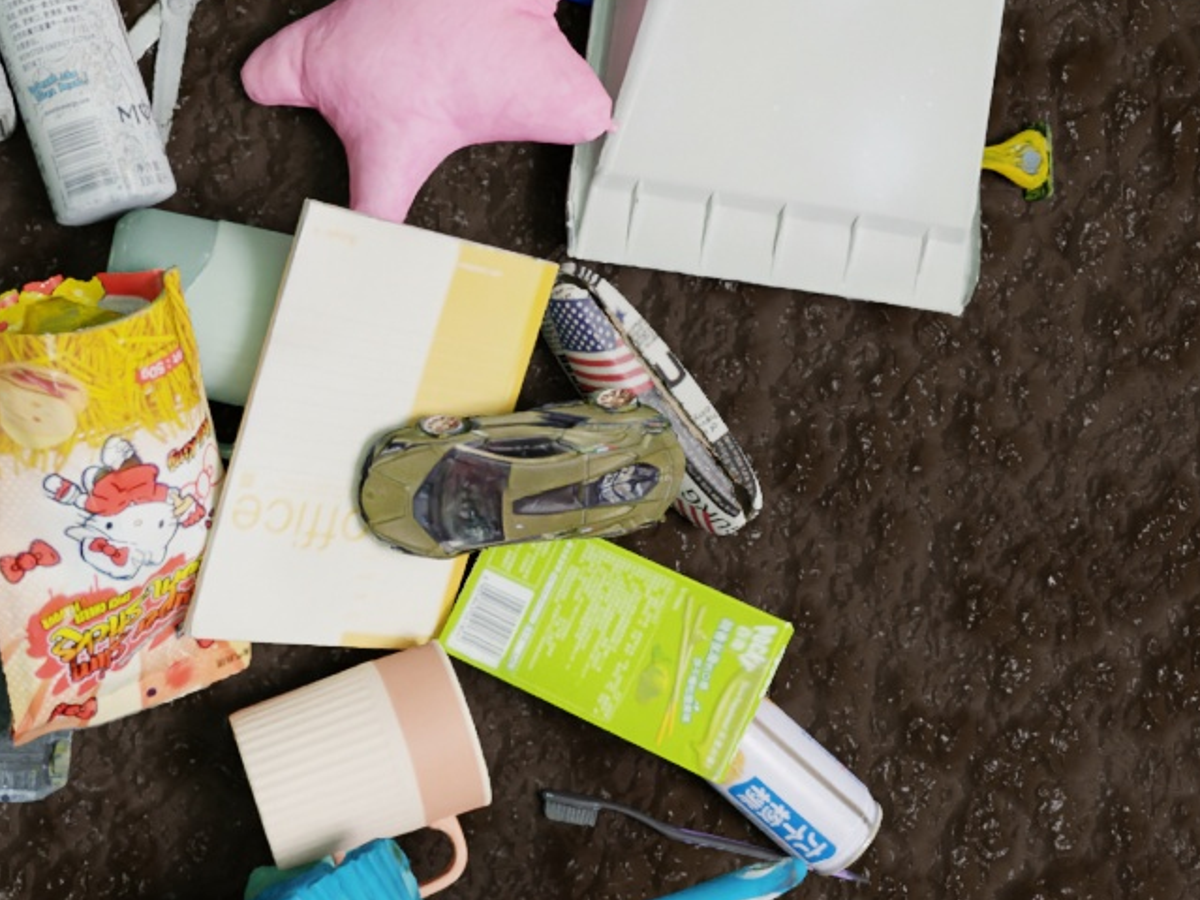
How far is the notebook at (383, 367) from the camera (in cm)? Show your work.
Endpoints: (432, 230), (310, 644)
Real span ~ 20.3 cm
Span in pixels = sqrt((432 - 310)**2 + (644 - 230)**2) = 432 px
Focal length ~ 1720 px
Depth = focal length * real span / span in pixels = 1720 * 20.3 / 432 = 80.8 cm
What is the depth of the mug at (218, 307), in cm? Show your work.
Endpoints: (261, 228), (210, 400)
Real span ~ 8.5 cm
Span in pixels = sqrt((261 - 210)**2 + (400 - 228)**2) = 179 px
Depth = focal length * real span / span in pixels = 1720 * 8.5 / 179 = 81.7 cm
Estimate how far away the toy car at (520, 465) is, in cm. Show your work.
Endpoints: (358, 500), (685, 456)
Real span ~ 15.6 cm
Span in pixels = sqrt((685 - 358)**2 + (500 - 456)**2) = 330 px
Depth = focal length * real span / span in pixels = 1720 * 15.6 / 330 = 81.3 cm
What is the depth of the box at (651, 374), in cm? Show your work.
Endpoints: (556, 279), (749, 522)
Real span ~ 15.7 cm
Span in pixels = sqrt((749 - 556)**2 + (522 - 279)**2) = 310 px
Depth = focal length * real span / span in pixels = 1720 * 15.7 / 310 = 87.1 cm
